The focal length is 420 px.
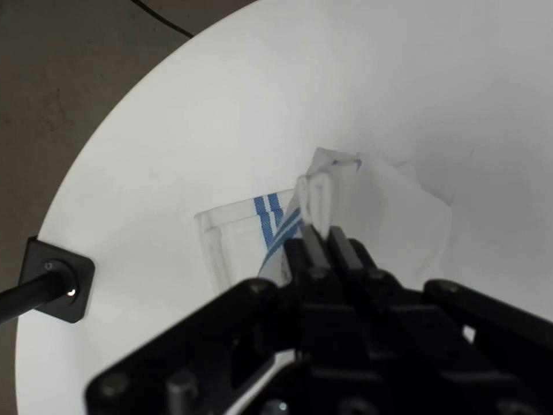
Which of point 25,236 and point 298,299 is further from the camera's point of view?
point 25,236

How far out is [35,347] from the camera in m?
0.488

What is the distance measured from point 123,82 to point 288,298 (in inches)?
48.42

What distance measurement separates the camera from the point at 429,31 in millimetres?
396

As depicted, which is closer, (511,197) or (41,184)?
(511,197)

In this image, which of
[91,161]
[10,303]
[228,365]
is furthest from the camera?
[91,161]

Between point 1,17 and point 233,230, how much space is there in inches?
49.75

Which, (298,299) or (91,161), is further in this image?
(91,161)

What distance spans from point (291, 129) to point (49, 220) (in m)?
0.293

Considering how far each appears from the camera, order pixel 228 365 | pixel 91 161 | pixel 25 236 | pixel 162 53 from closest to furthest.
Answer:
pixel 228 365, pixel 91 161, pixel 162 53, pixel 25 236

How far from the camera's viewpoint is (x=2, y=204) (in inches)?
50.52

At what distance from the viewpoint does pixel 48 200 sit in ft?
4.148

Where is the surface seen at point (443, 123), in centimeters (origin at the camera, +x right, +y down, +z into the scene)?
(15.3, -7.7, 40.3)

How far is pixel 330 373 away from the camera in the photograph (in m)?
0.083

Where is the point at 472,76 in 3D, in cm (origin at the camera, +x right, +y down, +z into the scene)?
(17.4, -11.7, 39.5)

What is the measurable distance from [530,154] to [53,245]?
0.495 metres

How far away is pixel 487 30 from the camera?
15.33 inches

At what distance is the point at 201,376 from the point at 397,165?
352 mm

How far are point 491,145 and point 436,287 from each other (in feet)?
1.047

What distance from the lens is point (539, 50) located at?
0.386 m

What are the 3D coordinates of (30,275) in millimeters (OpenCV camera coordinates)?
(-282, 78, 463)

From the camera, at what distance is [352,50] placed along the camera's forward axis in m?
0.406

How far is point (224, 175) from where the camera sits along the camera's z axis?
17.14 inches
